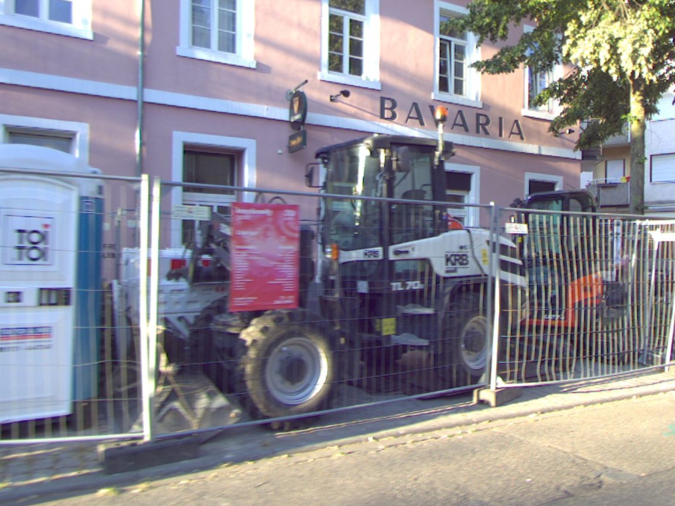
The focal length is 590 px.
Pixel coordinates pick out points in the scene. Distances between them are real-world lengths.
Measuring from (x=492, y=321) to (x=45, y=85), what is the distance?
8.68 m

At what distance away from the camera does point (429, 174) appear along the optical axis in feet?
20.4

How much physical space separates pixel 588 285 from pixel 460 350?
9.69 feet

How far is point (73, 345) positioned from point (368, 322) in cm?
304

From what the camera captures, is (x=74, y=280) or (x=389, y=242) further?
(x=389, y=242)

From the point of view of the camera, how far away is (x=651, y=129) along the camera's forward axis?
93.5 ft

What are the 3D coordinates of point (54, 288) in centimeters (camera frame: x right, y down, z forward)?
(-233, 28, 506)

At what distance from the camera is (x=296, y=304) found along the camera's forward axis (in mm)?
5242

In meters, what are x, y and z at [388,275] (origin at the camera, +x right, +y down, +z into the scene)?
(0.53, 0.22, 6.02)

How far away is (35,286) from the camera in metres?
5.06

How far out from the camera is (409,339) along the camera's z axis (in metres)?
6.10

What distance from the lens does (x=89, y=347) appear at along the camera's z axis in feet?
17.7

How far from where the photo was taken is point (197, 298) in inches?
280

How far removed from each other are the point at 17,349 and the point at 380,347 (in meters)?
4.09

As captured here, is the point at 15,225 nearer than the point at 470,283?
Yes

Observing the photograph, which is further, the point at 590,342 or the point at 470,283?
the point at 590,342

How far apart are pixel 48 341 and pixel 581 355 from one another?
693 centimetres

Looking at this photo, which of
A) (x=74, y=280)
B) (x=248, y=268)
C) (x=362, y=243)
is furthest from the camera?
(x=362, y=243)

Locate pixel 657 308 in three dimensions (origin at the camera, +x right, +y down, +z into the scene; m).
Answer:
(5.65, 0.94, 10.07)

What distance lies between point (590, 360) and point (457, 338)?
3105 millimetres

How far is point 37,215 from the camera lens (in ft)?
16.7

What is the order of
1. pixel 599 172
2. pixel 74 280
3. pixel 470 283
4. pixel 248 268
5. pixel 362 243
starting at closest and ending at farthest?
1. pixel 248 268
2. pixel 74 280
3. pixel 362 243
4. pixel 470 283
5. pixel 599 172

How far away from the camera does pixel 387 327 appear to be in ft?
20.5
